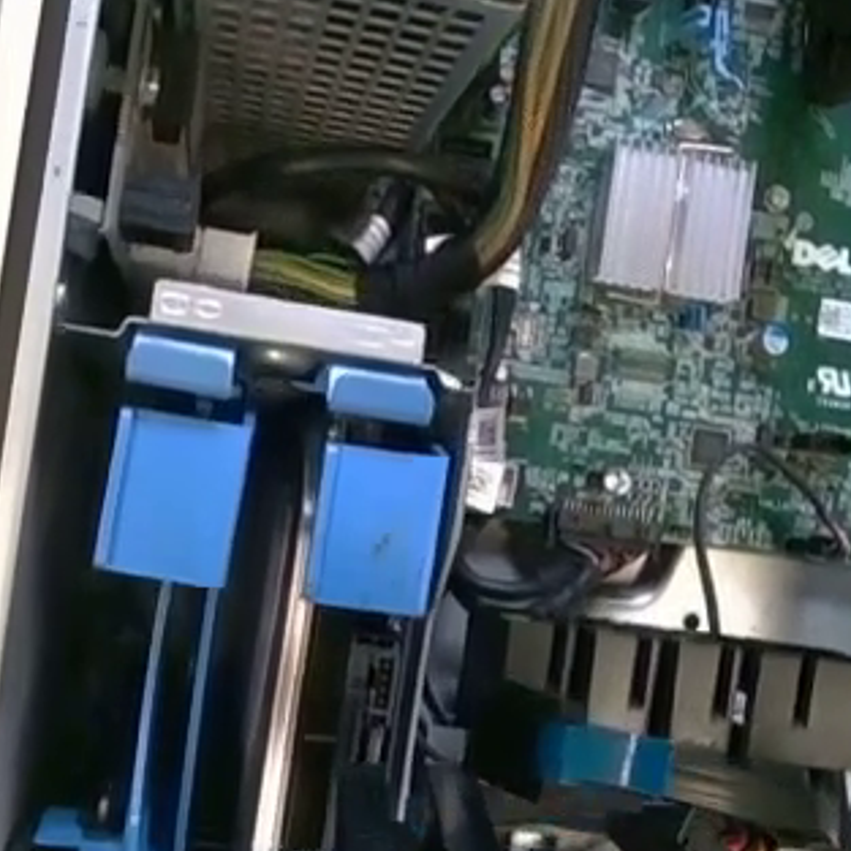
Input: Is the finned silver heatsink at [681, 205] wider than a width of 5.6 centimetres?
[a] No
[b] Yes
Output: a
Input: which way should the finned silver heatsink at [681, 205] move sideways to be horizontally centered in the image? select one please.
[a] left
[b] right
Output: a
